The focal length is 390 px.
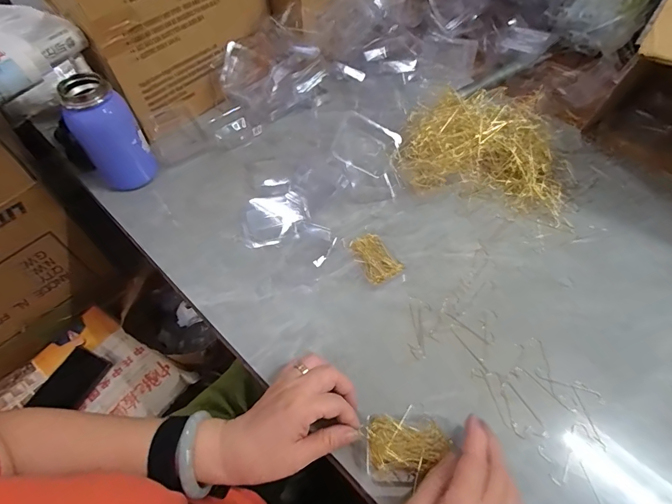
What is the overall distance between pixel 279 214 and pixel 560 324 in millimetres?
367

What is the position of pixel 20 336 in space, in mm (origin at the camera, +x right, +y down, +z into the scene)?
(-589, 159, 721)

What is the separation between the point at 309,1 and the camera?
0.621 metres

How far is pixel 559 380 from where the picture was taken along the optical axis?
1.309 ft

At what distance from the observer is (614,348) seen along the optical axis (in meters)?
0.419

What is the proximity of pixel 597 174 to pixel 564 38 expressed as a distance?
0.923 ft

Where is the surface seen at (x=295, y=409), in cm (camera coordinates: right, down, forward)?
(-3.4, 13.2, 32.6)

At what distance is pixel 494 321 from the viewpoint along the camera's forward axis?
438 mm

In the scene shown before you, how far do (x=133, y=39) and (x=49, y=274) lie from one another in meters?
0.442

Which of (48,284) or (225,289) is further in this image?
(48,284)

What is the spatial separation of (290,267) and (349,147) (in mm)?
204

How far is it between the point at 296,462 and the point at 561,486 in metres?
0.237

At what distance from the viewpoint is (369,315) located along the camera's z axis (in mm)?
445

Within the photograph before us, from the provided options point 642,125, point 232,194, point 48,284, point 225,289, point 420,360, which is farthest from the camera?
point 48,284

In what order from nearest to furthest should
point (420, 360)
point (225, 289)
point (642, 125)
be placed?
point (420, 360)
point (225, 289)
point (642, 125)

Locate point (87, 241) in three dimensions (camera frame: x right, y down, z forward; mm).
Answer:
(-681, -28, 1061)

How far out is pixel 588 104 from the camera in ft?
2.138

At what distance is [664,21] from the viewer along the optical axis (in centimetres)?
42.7

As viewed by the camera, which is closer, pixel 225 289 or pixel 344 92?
pixel 225 289

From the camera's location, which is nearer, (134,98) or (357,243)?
(357,243)

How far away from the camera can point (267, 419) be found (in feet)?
1.063

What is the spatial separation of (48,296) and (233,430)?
0.595m

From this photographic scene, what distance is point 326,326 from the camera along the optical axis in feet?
1.435
